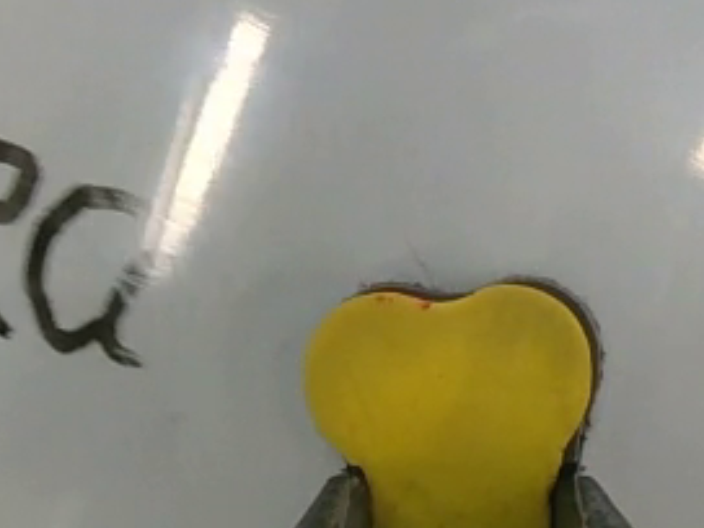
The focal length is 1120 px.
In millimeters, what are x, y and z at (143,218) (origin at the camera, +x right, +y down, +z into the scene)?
(-28, -6, 160)

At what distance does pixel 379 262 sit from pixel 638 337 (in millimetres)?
37

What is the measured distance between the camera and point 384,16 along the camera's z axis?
151 mm

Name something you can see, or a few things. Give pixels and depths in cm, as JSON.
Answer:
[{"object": "yellow eraser", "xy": [451, 394], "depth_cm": 13.9}]

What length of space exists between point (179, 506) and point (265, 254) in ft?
0.130

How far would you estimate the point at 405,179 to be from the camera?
154 mm

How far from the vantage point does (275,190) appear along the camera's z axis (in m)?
0.157

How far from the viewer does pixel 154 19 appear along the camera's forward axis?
0.513ft

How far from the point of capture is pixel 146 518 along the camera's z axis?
0.166m

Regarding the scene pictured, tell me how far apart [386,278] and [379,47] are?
0.031 m

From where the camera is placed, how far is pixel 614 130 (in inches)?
5.82

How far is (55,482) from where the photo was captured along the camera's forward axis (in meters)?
0.168

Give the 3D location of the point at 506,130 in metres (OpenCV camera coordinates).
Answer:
(0.021, -0.018, 0.150)

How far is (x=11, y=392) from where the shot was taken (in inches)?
6.57

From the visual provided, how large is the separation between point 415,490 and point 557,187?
4.5 centimetres
